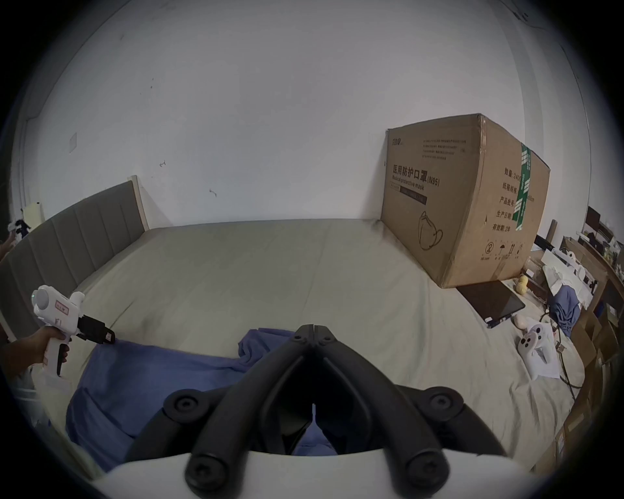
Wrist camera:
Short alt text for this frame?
Gripper over a bed with blue cloth
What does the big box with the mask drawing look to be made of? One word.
Cardboard
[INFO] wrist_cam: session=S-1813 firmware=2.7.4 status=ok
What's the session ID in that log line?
S-1813
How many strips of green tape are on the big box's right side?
One
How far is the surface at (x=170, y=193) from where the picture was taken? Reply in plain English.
I'd say 867 millimeters.
